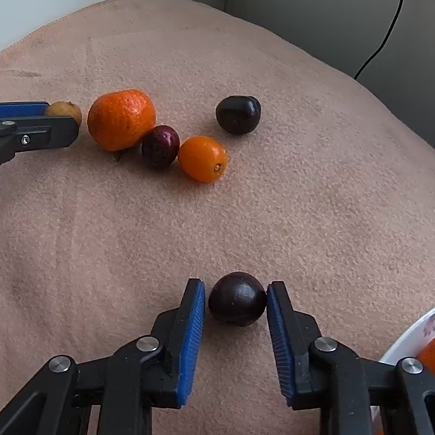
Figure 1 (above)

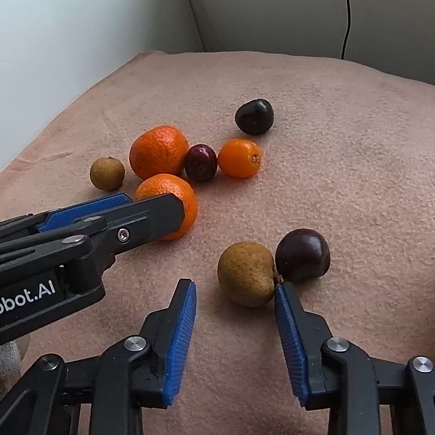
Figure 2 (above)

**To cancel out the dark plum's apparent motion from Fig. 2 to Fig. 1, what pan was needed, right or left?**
left

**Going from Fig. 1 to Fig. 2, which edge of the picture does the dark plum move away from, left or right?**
left

